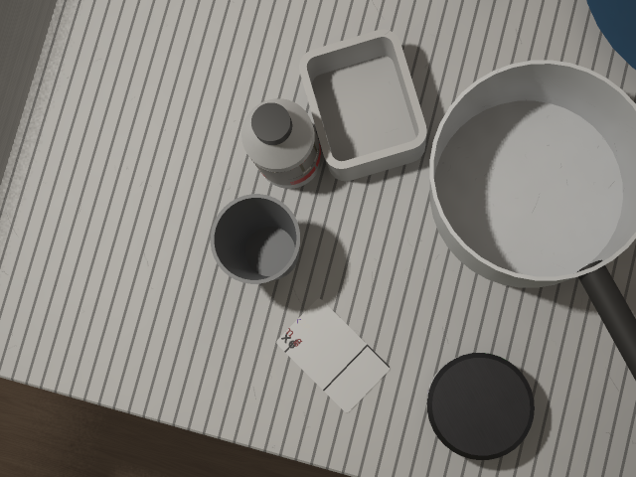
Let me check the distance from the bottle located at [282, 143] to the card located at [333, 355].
Roughly 19.2 cm.

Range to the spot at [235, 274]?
It's about 71.2 cm away.

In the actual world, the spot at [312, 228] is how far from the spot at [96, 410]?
I get 79.8 cm.

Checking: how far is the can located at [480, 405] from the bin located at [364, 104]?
About 27.6 cm.

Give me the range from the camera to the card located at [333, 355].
Estimated at 77.8 cm.

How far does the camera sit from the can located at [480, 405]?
Estimated at 72.8 cm.

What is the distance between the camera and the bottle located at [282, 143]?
The depth is 70.4 cm.

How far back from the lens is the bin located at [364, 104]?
Around 80.3 cm.

